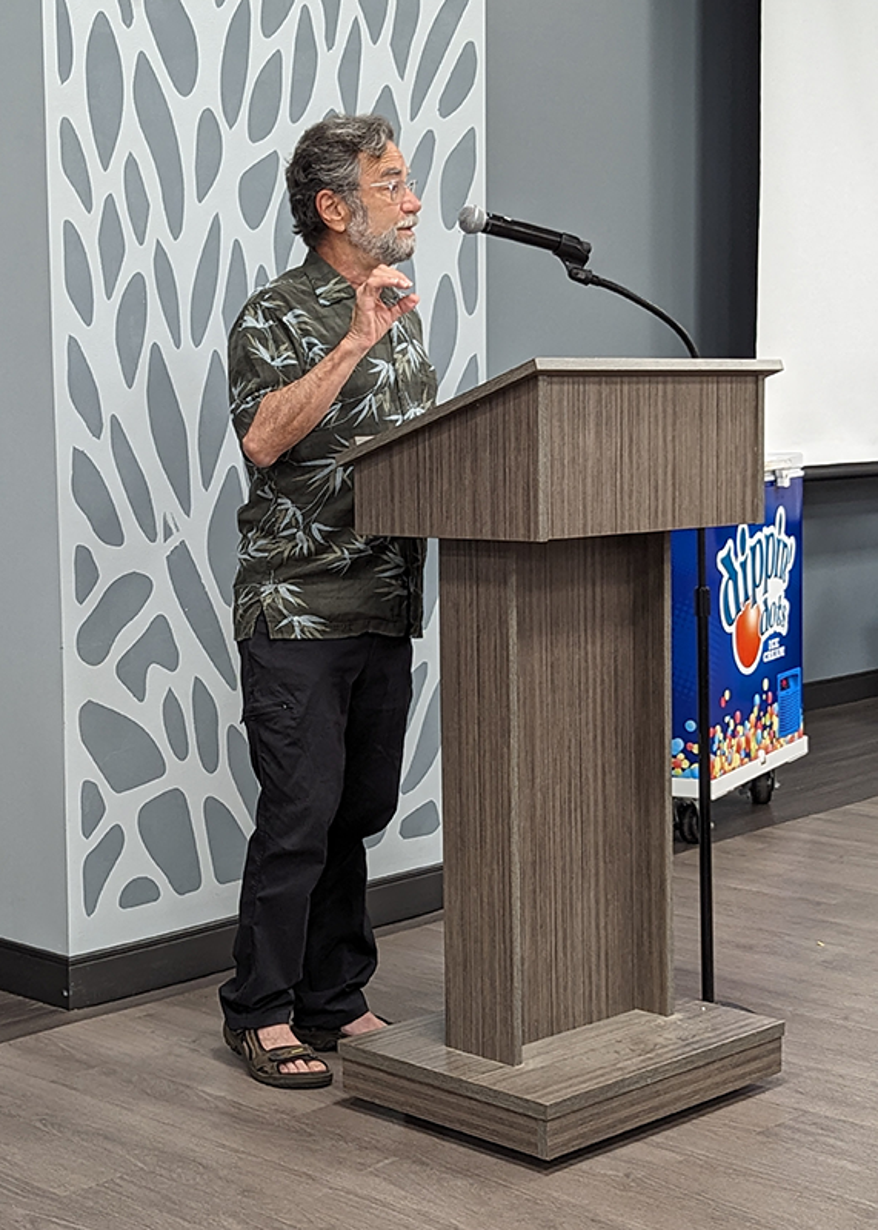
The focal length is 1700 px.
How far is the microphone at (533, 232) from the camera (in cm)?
257.4
